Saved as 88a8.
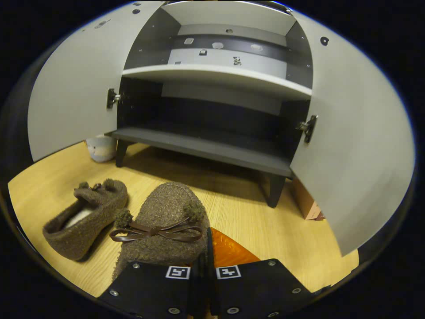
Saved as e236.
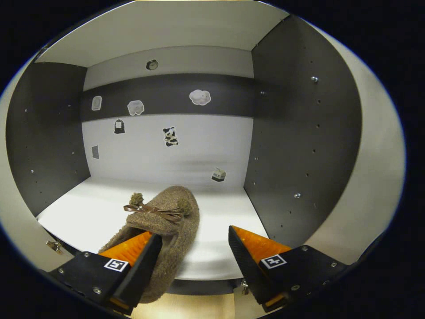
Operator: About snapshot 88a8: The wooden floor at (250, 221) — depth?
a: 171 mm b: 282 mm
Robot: b
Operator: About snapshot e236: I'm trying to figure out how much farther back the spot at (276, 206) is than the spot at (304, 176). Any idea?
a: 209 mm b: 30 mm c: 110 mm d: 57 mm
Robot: d
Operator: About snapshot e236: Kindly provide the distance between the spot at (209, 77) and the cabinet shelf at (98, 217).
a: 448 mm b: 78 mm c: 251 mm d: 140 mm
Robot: a
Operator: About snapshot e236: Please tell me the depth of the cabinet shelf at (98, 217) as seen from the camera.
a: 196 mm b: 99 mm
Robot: a
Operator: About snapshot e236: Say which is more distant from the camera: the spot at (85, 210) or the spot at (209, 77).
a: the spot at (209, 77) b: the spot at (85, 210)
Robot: a
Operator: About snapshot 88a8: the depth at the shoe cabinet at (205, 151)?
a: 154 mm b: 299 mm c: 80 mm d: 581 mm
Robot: b
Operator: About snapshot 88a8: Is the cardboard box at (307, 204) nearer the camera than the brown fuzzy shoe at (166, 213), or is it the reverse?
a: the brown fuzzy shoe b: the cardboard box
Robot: a
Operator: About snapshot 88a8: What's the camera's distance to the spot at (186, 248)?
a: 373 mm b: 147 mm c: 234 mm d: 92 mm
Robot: d
